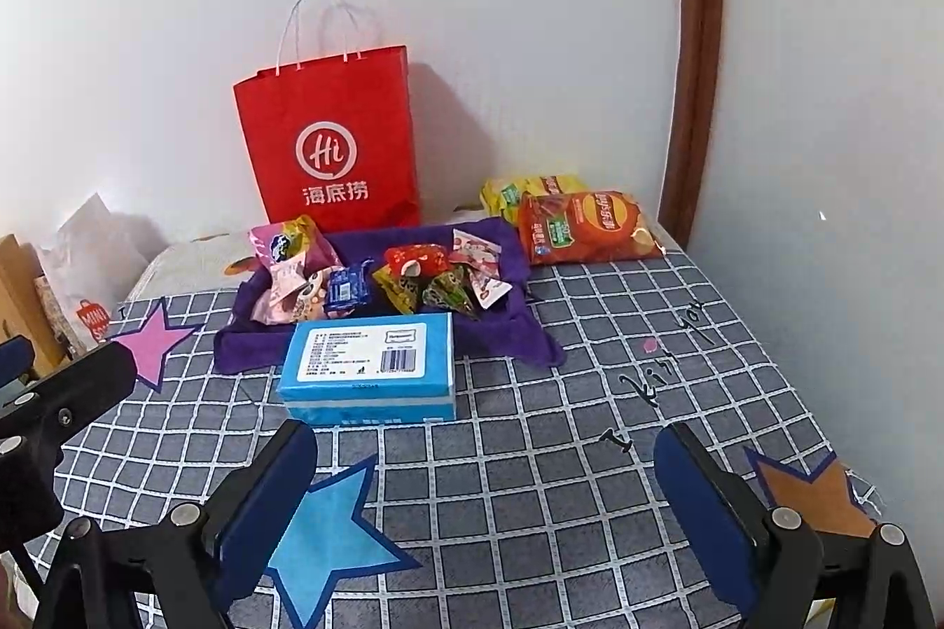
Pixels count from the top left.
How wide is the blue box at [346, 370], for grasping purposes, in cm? The blue box at [346, 370]: about 10 cm.
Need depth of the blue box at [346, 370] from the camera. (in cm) The blue box at [346, 370] sits about 35 cm away.
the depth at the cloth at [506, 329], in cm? Looks like 43 cm.
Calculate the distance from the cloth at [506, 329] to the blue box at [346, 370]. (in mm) Looks like 163 mm.
